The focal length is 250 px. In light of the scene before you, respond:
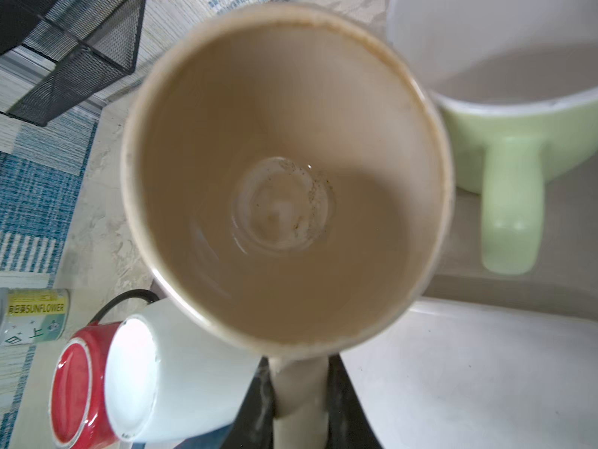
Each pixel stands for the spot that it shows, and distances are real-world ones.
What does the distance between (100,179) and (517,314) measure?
2.036ft

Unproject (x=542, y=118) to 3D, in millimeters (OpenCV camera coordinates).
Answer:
(64, -26, 66)

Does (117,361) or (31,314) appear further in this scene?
(31,314)

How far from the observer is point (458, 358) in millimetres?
141

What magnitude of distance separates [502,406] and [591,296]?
0.07m

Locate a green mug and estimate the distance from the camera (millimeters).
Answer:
[526, 116], 66 millimeters

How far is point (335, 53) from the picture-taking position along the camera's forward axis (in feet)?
0.22

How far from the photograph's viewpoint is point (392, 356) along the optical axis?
15.8 centimetres

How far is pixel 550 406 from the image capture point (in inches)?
4.69

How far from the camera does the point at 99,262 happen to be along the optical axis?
0.41m

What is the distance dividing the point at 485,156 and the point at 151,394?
16.2 centimetres

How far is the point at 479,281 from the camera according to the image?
144 millimetres

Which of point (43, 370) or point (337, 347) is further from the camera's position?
point (43, 370)

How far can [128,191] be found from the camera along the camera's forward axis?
6.3 centimetres

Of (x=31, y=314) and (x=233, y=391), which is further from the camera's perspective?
(x=31, y=314)

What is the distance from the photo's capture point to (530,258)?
0.08 metres

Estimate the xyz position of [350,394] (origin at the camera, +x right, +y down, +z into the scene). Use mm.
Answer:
(15, 45, 72)

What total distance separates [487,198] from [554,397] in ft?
0.37
